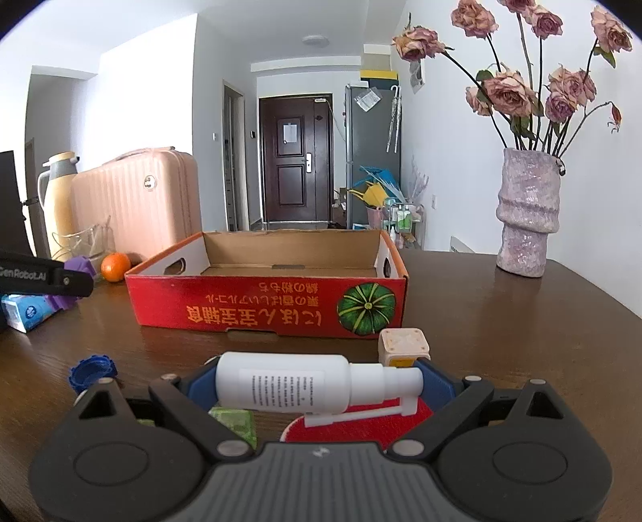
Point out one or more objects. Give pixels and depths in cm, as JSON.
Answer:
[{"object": "red cardboard box", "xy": [265, 301], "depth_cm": 30.4}, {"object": "white spray bottle", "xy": [297, 388], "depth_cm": 11.4}]

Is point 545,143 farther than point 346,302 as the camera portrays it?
Yes

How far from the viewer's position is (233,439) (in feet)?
0.193

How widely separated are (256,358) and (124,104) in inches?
138.72

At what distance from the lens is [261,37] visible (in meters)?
2.644

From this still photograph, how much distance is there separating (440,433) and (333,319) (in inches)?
9.68

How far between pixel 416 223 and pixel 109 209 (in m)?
1.979

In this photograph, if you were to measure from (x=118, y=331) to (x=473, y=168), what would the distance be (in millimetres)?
1396

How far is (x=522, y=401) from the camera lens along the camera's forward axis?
0.225ft

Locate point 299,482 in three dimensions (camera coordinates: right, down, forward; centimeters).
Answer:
(-0.4, 3.5, 4.6)

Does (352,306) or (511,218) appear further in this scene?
(511,218)

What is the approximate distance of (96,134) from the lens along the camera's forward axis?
2289 mm

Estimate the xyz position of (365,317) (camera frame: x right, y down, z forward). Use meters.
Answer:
(0.044, 0.028, 0.302)

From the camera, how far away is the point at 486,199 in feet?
3.440

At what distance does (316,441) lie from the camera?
16.4 centimetres

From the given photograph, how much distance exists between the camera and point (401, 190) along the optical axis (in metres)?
2.786

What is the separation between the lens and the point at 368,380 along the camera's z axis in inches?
4.71

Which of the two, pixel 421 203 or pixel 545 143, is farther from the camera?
pixel 421 203
